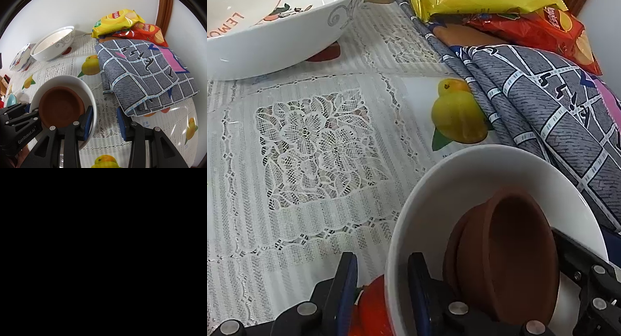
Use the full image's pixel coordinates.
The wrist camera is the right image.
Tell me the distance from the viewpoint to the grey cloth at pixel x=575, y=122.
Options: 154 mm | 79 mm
154 mm
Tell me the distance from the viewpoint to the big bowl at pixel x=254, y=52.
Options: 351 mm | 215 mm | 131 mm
131 mm
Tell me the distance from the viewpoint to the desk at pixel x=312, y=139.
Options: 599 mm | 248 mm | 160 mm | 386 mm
160 mm
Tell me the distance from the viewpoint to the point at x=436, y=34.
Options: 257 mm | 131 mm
257 mm
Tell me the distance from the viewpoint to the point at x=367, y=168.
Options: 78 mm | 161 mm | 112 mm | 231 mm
161 mm
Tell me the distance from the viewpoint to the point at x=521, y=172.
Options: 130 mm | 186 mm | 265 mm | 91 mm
130 mm
